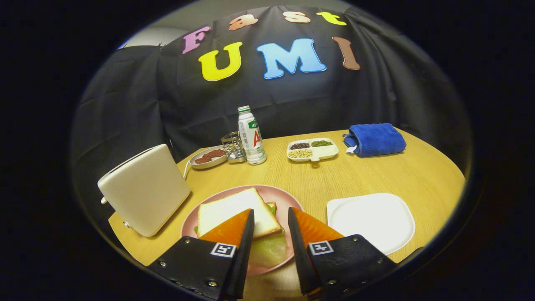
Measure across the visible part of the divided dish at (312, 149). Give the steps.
Real size ≈ 16.5 cm
Edge pixels: (286, 153), (337, 147)
Apparent size = √((337 - 286)² + (153 - 147)²) = 51 px
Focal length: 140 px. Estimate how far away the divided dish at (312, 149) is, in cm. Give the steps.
Depth = focal length · real size / apparent size = 140 · 16.5 / 51 = 45.3 cm
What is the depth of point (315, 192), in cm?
25.8
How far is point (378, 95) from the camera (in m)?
0.558
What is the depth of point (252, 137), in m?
0.411
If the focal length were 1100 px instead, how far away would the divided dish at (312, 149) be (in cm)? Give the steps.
Depth = focal length · real size / apparent size = 1100 · 16.5 / 51 = 355.9 cm
